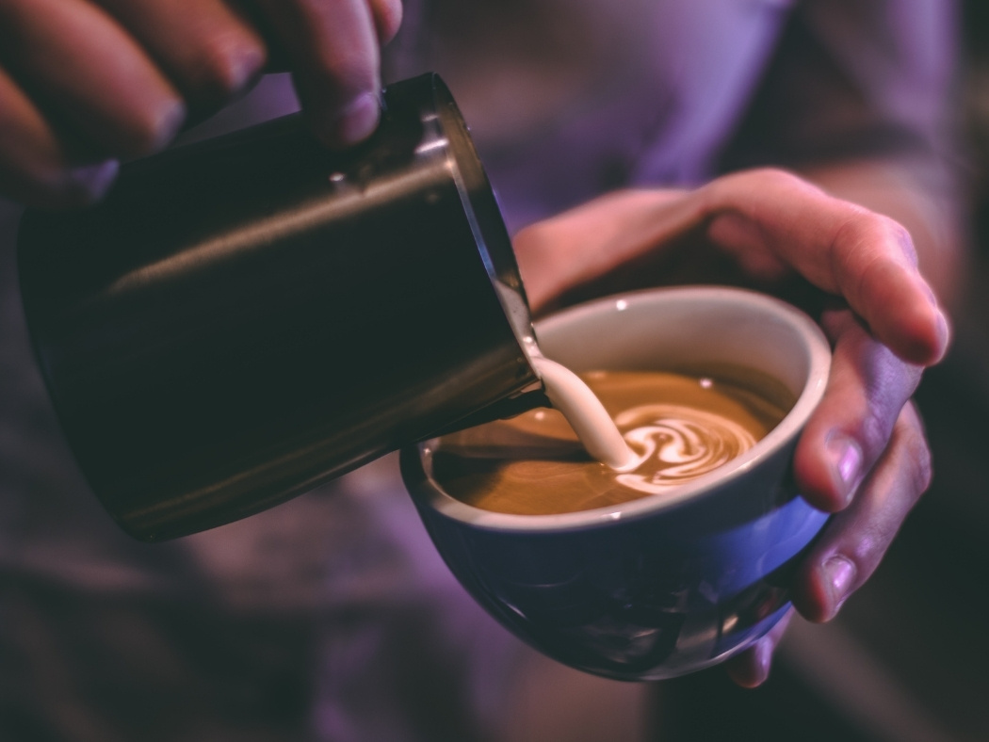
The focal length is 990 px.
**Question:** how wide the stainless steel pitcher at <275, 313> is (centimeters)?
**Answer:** I'd estimate 9.7 centimeters.

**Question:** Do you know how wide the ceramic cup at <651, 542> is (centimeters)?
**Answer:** It measures about 9.4 centimeters.

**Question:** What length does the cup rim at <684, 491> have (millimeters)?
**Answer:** About 91 millimeters, I think.

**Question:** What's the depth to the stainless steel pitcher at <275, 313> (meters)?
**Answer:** Somewhere near 0.198 meters.

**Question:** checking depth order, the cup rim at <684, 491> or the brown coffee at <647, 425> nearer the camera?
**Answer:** That's the cup rim.

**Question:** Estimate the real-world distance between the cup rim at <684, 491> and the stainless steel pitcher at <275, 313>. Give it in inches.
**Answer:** Roughly 3.5 inches in a straight line.

